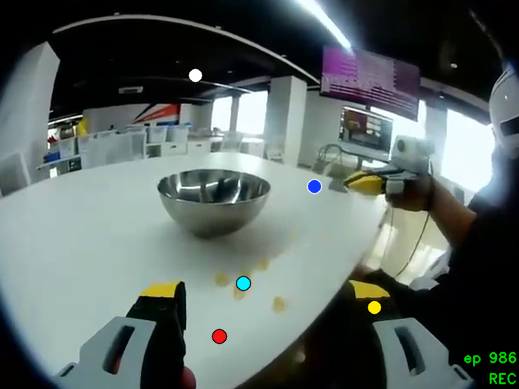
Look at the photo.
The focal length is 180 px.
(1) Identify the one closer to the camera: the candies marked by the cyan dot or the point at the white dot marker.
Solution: the candies marked by the cyan dot
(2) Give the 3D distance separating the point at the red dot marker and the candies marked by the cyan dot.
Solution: 8.1 cm
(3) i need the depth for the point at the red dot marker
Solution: 13.0 cm
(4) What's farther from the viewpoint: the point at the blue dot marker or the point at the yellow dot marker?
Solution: the point at the blue dot marker
